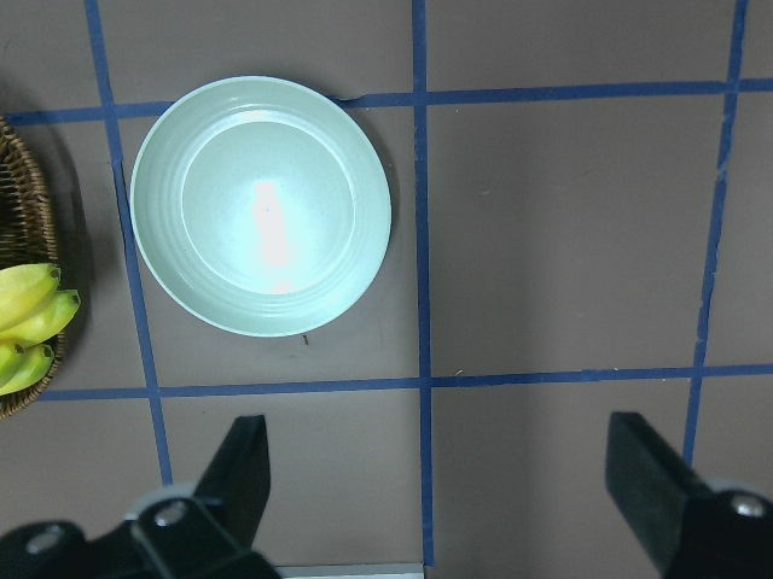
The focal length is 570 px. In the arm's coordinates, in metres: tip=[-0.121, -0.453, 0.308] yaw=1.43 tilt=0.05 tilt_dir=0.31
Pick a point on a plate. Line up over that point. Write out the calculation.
Plate: at (261, 211)
Spot straight below the gripper: (409, 239)
Gap right in the image: about -0.117 m
Gap up in the image: about 0.026 m
Image right, in the arm's axes = (cos(yaw), sin(yaw)) = (cos(1.43), sin(1.43)) = (0.140, 0.990)
Image up, in the arm's axes = (-sin(yaw), cos(yaw)) = (-0.990, 0.140)
Move = gap right * image right + gap up * image up = -0.117 * (0.140, 0.990) + 0.026 * (-0.990, 0.140) = (-0.042, -0.112) m
Goal = tip + move = (-0.121, -0.453) + (-0.042, -0.112) = (-0.163, -0.565) m
Length of the move = sqrt((-0.042)^2 + (-0.112)^2) = 0.120 m
Already lined up (within 0.02 m)? 0.120 >= 0.02, so no
